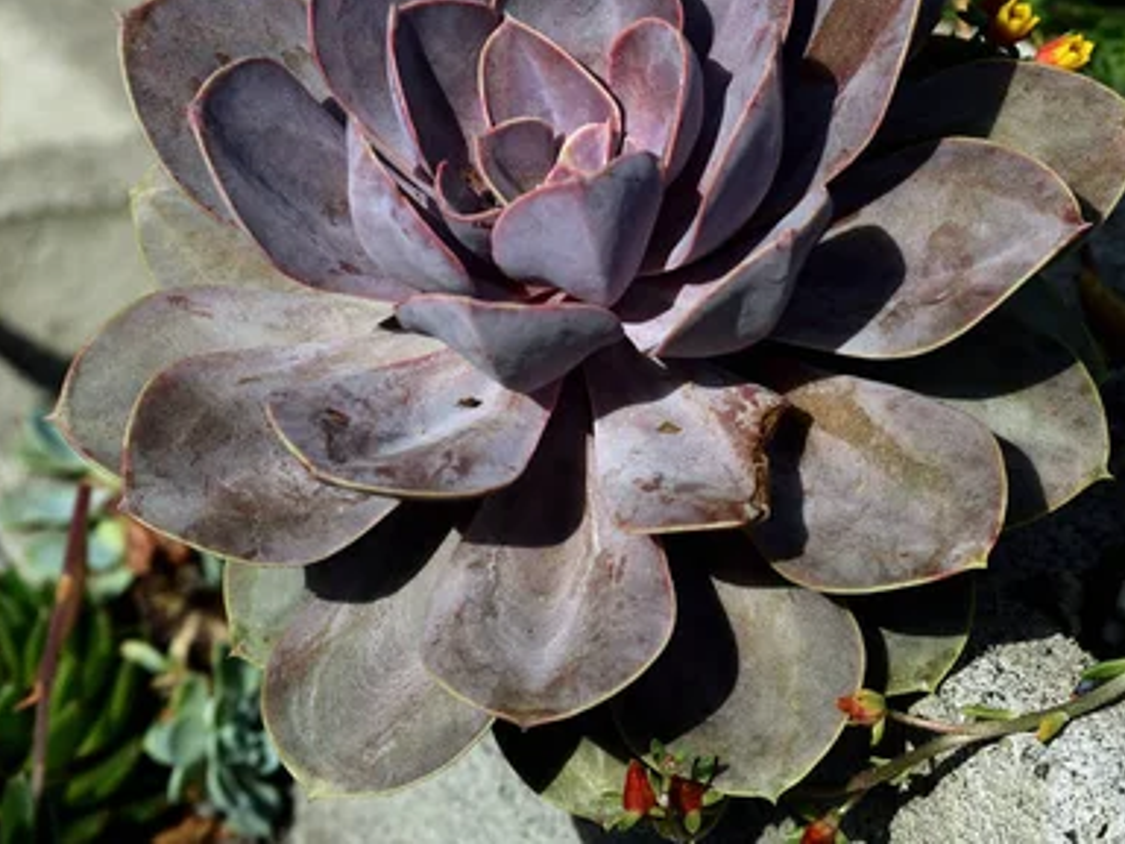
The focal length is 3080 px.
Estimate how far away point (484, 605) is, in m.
0.484
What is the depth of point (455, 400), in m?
0.490
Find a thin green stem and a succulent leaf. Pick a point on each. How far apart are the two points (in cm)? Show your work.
Thin green stem: at (60, 634), depth ≈ 62.8 cm
Succulent leaf: at (186, 338), depth ≈ 50.9 cm
Difference across the image ≈ 7.7 cm
Depth difference = 62.8 − 50.9 = 11.9 cm
Straight-line distance = √(difference across the image² + depth difference²) = √(7.7² + 11.9²) = 14.2 cm
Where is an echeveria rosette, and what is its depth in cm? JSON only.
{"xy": [596, 300], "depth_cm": 48.3}
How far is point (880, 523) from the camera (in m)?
0.478
